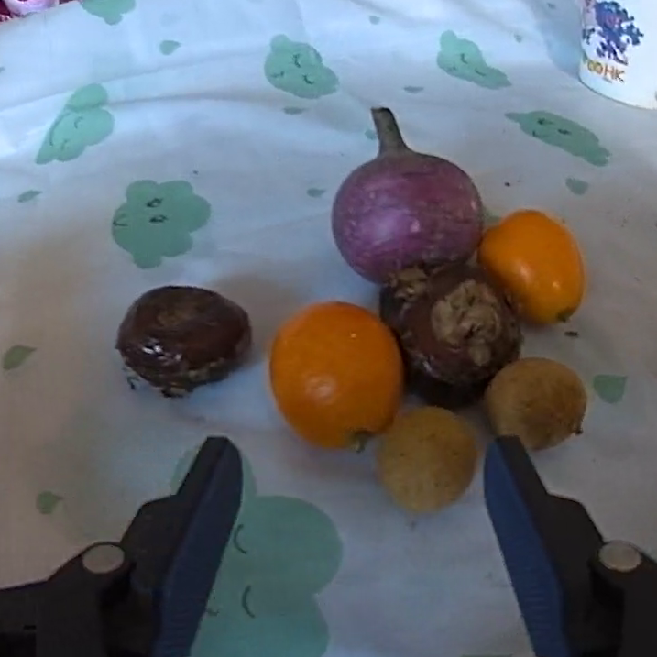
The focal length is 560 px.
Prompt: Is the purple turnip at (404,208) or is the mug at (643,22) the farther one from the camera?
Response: The mug.

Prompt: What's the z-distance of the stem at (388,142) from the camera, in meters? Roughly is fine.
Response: 0.19 meters.

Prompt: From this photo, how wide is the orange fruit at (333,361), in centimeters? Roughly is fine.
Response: 3 centimeters.

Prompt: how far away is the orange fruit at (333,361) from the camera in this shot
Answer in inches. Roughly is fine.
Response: 6 inches.

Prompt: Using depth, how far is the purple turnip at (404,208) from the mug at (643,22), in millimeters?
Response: 264 millimeters.

